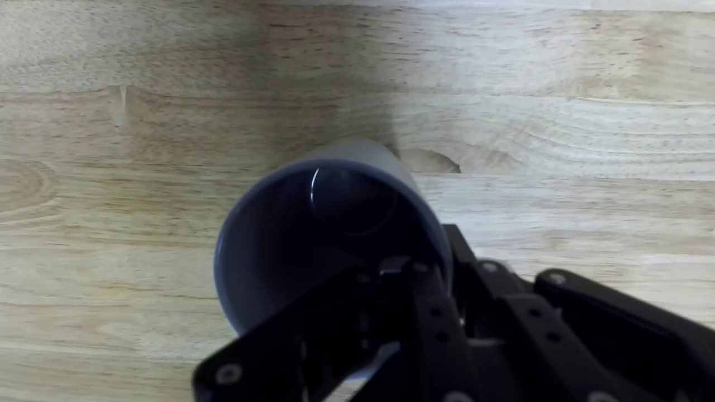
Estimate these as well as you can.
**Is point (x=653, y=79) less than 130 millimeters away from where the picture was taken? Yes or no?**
no

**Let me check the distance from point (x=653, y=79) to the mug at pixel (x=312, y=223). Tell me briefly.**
distance from point (x=653, y=79) to the mug at pixel (x=312, y=223) is roughly 232 millimeters

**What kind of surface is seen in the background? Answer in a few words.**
Light wooden surface

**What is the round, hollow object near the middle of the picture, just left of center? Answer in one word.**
Cup

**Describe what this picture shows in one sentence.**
A black robot gripper is at the rim of a pale cup with a dark inside, seen from above on a light wooden surface.

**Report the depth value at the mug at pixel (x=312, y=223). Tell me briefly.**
The mug at pixel (x=312, y=223) has a depth from the camera of 261 millimeters.

